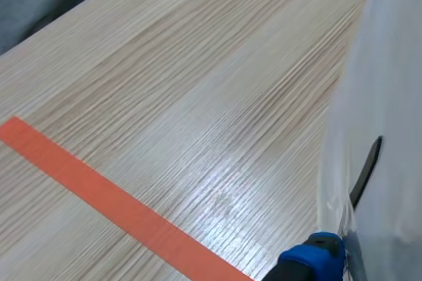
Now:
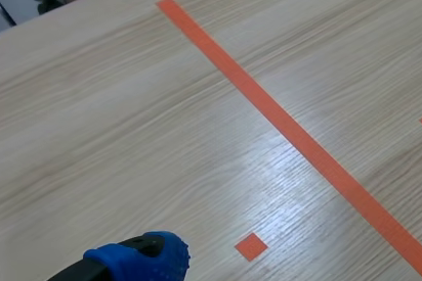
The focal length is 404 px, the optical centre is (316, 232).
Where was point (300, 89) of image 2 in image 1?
[276, 234]
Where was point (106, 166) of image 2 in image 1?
out of view
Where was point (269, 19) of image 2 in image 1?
[189, 118]
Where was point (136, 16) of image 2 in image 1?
out of view
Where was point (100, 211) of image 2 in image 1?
out of view
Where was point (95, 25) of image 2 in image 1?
out of view
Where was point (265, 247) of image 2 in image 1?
out of view
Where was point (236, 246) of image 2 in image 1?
out of view
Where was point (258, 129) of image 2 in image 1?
out of view
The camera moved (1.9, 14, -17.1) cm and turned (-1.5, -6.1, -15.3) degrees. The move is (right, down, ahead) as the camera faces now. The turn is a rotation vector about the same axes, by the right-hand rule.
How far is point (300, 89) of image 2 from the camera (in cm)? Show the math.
In image 1: (276, 234)
Lens distortion: small
Without the rotation = (276, 234) rotated by (1.5, 6.1, 15.3) degrees = (321, 219)
Disparity in y = 219 - 89 = 130 px
Pixels from centre = 219 - 232 = -13 px
Depth = (focal length * move down - pixels from centre * move ahead) / disparity = (404 * 14 - (-13) * (-17.1)) / 130 = (5656 - 222.3) / 130 = 5433.7 / 130 = 41.8 cm
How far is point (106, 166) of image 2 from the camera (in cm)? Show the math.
In image 1: out of view, so can't triangulate
Depth: about 37.3 cm
